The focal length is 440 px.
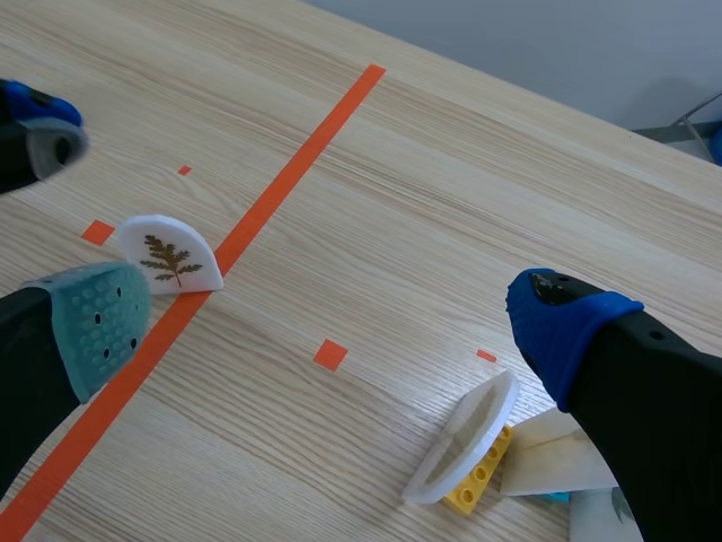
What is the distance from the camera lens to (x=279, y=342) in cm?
33.0

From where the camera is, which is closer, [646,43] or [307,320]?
[307,320]

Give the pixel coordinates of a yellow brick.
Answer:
[468,488]

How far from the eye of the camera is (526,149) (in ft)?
1.52

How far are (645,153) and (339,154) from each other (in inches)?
13.43

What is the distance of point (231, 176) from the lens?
0.40 meters

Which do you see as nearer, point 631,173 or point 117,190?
point 117,190

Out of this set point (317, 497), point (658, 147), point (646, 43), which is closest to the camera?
point (317, 497)

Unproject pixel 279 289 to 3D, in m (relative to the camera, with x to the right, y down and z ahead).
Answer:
(-0.070, 0.016, 0.351)

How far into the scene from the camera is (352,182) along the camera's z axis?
1.358ft

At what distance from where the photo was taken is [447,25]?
3.384 feet

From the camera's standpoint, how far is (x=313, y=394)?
313 millimetres

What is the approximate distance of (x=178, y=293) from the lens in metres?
0.34

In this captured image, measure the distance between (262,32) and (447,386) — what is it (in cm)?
44.5

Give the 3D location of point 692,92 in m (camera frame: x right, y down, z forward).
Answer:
(1.003, -0.548, 1.346)

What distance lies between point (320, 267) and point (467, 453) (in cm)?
19.7

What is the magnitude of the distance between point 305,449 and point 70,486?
5.68 inches

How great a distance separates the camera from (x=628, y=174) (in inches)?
18.24
